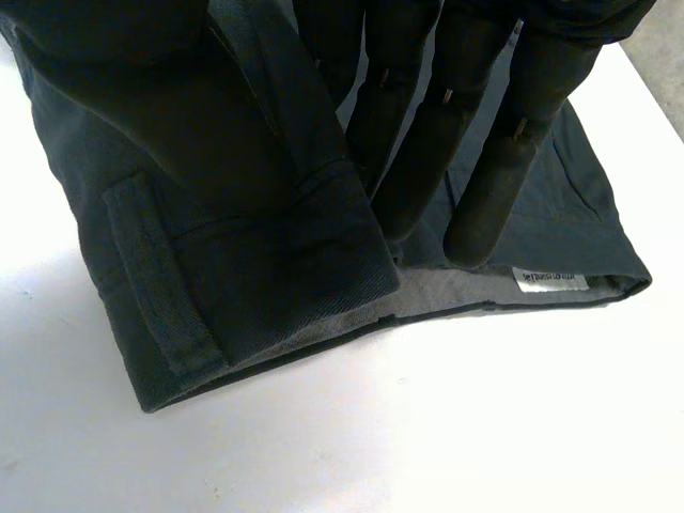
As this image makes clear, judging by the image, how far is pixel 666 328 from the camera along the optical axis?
12.50 inches

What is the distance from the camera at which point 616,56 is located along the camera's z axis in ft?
1.863

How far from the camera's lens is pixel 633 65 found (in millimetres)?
581

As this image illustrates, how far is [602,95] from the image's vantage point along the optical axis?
0.502 metres

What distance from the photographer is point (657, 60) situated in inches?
22.07

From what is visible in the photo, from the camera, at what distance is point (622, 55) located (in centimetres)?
57.8

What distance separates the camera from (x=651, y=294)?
0.328 metres

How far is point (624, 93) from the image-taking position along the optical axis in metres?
0.533
